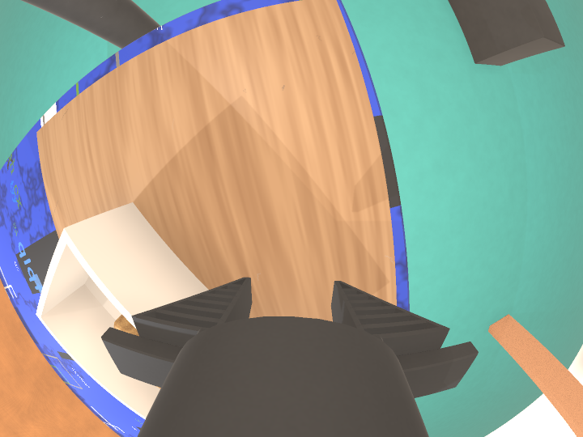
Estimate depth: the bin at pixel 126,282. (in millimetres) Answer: 86 millimetres
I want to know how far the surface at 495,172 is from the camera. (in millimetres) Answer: 753 millimetres
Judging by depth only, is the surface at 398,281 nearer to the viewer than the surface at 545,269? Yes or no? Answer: yes
